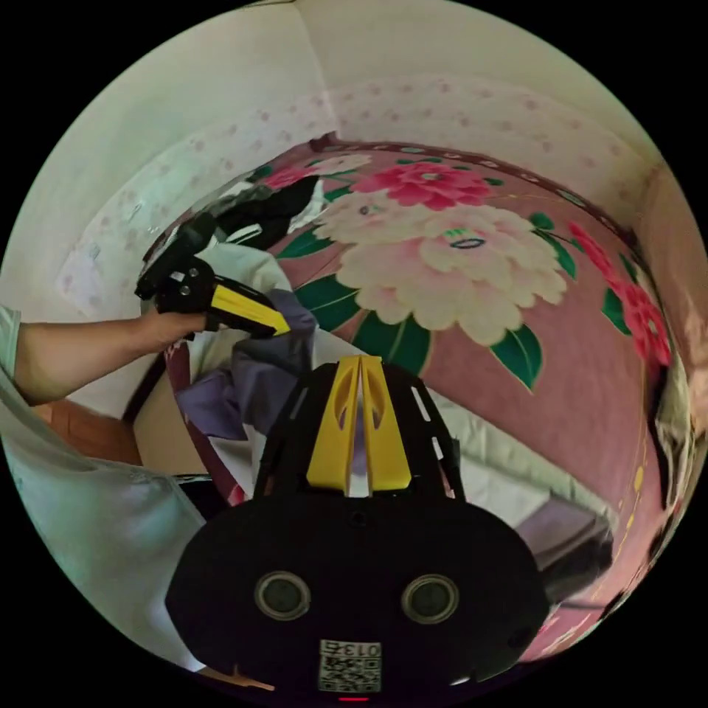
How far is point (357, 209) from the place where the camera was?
0.627 m

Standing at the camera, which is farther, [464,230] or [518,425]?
[464,230]

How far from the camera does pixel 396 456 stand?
0.217ft

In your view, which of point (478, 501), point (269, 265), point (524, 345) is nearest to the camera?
point (478, 501)

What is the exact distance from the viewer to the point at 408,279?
433 mm

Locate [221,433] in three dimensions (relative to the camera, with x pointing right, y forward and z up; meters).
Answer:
(-0.236, 0.307, -0.131)

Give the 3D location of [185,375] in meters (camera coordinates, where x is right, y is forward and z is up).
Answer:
(-0.454, 0.441, -0.042)

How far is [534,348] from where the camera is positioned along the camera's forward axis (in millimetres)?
310

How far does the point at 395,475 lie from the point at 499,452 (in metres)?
0.288

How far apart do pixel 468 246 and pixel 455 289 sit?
0.610 ft

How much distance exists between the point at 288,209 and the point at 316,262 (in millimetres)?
318

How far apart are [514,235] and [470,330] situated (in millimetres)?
456

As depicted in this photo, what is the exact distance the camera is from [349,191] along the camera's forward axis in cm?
73.1

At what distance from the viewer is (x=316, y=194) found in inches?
25.75

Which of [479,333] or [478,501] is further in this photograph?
[479,333]

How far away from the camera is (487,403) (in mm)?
288

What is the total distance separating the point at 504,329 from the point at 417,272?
230 millimetres

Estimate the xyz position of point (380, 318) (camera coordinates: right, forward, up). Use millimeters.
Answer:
(49, 397, 80)

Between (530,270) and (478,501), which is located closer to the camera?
(478,501)

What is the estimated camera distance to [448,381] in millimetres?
317

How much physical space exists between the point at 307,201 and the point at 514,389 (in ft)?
2.800

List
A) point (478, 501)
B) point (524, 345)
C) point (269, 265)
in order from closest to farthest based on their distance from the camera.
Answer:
1. point (478, 501)
2. point (524, 345)
3. point (269, 265)

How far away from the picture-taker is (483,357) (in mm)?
323
